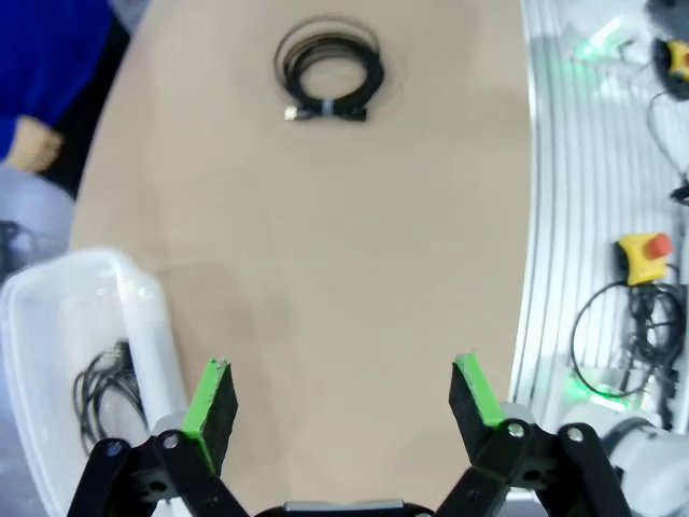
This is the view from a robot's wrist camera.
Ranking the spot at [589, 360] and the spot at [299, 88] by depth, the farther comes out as the spot at [589, 360].
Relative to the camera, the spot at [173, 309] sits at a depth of 43.8 cm.
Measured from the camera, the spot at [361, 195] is 44.4 cm away.
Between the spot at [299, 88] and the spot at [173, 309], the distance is 31.0 cm.
